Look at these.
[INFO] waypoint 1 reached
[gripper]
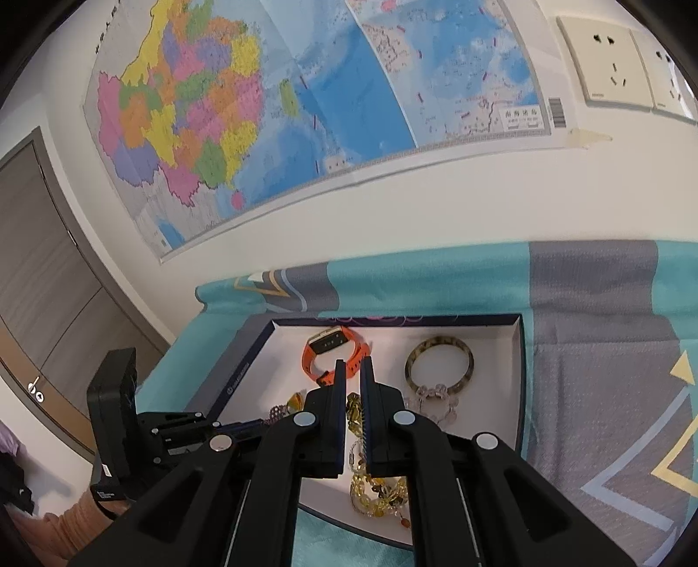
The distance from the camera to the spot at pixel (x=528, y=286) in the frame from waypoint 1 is 243 mm.
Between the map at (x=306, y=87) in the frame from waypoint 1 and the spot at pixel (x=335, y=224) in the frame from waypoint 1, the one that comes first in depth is the map at (x=306, y=87) in the frame from waypoint 1.
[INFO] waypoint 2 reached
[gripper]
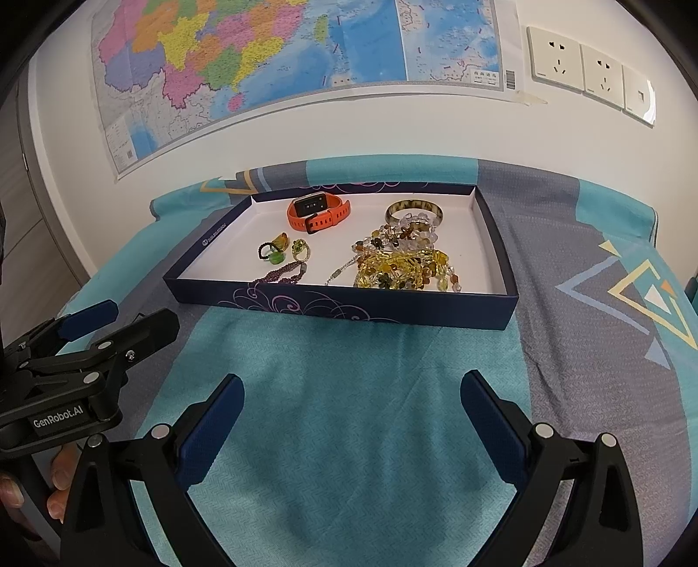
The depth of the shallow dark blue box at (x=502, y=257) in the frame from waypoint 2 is 175 mm.
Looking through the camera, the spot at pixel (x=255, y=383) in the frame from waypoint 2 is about 159 mm away.
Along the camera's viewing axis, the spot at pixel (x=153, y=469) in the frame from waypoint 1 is 128 mm out.
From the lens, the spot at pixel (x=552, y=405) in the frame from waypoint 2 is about 113 mm away.
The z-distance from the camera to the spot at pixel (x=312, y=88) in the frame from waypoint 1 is 208 mm.
